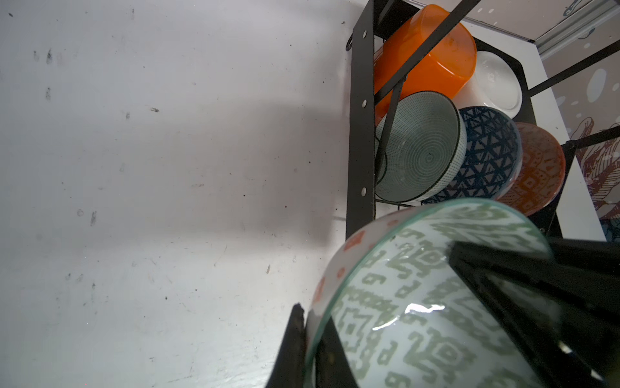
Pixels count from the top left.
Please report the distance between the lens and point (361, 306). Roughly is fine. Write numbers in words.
five inches

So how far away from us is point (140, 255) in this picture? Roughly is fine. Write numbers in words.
eight inches

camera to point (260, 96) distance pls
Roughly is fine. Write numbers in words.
ten inches

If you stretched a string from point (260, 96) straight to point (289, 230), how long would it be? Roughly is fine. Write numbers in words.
six inches

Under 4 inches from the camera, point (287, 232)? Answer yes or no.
no

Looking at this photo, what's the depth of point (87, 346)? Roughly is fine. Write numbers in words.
seven inches

